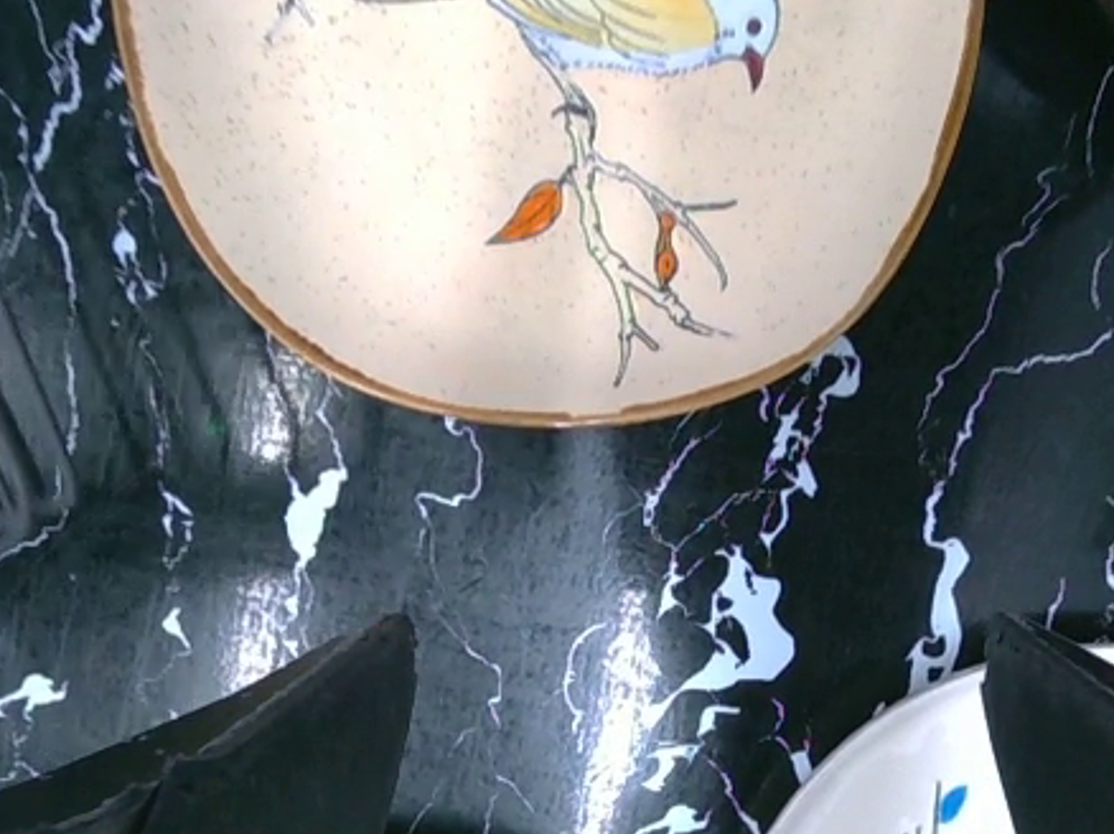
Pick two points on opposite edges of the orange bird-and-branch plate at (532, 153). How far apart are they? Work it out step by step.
Actual span ~ 18.7 cm
Edge pixels: (148, 155), (949, 155)
Apparent span = 949 - 148 = 801 px
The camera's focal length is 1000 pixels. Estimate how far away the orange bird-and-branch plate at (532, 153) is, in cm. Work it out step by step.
Distance = focal length * actual span / apparent span = 1000 * 18.7 / 801 = 23.3 cm
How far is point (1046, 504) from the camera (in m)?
0.28
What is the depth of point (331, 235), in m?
0.24
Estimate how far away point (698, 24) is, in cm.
24.0
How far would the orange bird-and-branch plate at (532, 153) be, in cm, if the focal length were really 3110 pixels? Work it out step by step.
Distance = focal length * actual span / apparent span = 3110 * 18.7 / 801 = 72.6 cm
